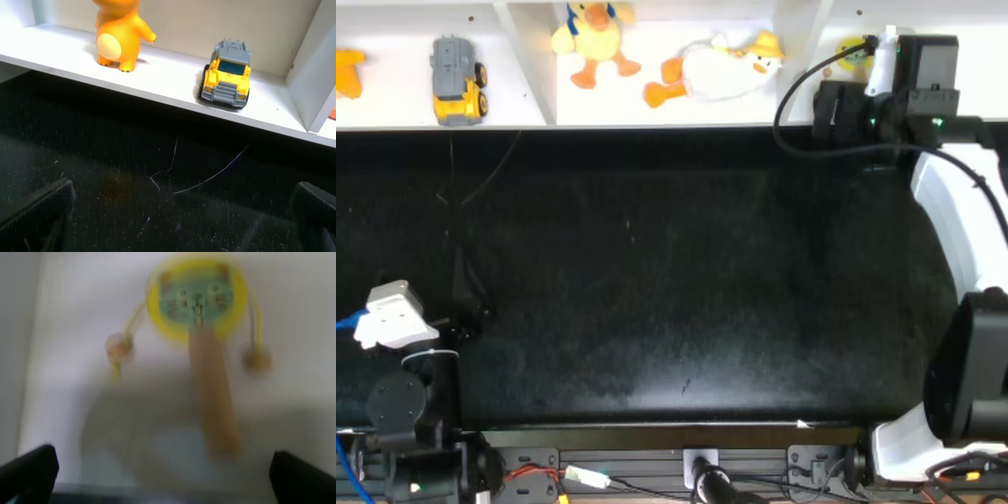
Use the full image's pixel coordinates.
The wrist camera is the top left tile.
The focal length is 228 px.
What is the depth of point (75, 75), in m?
0.321
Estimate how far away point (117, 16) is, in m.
0.306
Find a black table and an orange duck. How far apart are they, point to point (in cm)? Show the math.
Black table: pixel (90, 154), depth ≈ 32.2 cm
Orange duck: pixel (117, 32), depth ≈ 30.9 cm
Offset across the image ≈ 17.4 cm
Depth offset = 32.2 - 30.9 = 1.3 cm
Straight-line distance = sqrt(offset across the image^2 + depth offset^2) = sqrt(17.4^2 + 1.3^2) = 17.4 cm
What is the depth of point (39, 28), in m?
0.461
